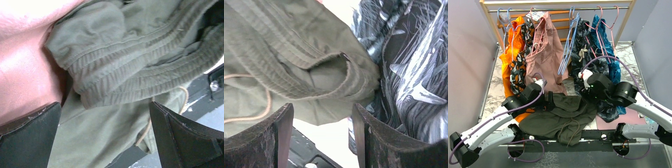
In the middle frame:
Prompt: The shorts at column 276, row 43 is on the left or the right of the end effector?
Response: left

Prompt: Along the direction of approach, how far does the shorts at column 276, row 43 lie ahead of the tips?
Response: 0.166m

